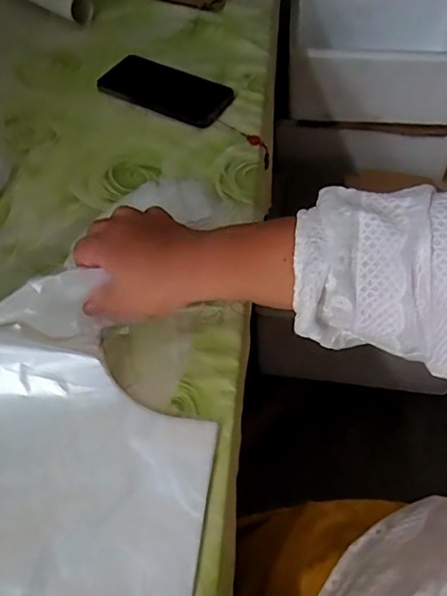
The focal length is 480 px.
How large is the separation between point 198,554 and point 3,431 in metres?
0.178

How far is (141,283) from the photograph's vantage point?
0.395 metres

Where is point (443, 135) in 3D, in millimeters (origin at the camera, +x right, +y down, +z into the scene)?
(484, -355, 1006)

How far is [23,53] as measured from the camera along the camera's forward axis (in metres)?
0.680

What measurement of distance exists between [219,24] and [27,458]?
623 millimetres

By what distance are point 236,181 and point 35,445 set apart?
0.328m

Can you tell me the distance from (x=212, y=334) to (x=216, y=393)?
5.6 cm

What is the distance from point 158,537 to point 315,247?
233 millimetres

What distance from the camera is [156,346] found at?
1.445 feet

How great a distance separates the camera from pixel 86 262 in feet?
1.377

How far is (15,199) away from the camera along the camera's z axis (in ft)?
1.777

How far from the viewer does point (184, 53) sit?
677 mm

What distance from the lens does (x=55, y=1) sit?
70.4 centimetres

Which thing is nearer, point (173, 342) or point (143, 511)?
point (143, 511)

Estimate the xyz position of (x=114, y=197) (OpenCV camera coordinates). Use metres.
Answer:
(-0.114, -0.108, 0.537)

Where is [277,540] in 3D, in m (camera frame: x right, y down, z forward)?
(0.056, 0.240, 0.472)

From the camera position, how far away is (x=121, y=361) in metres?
0.435

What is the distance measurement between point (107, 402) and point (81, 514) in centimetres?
8.2

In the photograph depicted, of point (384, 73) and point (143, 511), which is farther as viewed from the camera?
point (384, 73)

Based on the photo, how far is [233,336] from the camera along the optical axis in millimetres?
430

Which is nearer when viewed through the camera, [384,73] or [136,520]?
[136,520]

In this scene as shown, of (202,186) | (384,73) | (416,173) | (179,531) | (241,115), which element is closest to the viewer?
(179,531)

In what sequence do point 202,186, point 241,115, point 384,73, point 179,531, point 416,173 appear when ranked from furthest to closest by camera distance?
point 416,173 → point 384,73 → point 241,115 → point 202,186 → point 179,531
